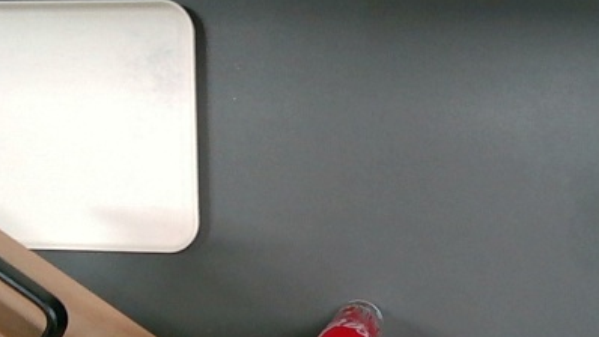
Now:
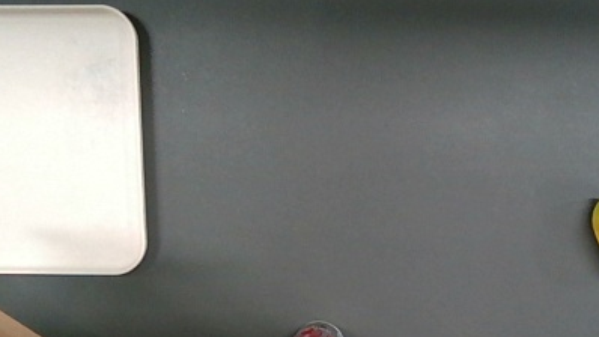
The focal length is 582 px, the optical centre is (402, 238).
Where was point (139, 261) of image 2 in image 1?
[192, 239]
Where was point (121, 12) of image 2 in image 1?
[179, 6]
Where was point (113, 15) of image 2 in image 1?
[172, 9]
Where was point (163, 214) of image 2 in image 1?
[215, 196]
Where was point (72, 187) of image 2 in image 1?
[132, 170]
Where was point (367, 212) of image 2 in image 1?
[407, 197]
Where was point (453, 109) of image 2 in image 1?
[491, 98]
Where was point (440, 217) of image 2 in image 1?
[476, 202]
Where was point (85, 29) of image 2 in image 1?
[146, 22]
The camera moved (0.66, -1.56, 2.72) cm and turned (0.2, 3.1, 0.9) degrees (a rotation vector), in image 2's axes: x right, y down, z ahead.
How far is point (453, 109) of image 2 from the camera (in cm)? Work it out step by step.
Match in image 1: (491, 98)
Lens distortion: small
With the camera's turn undone = (491, 98) rotated by (-0.2, -3.1, -0.9) degrees = (457, 100)
Disparity in y = 100 − 109 = -9 px, too small to triangulate
Depth ≈ 58.3 cm
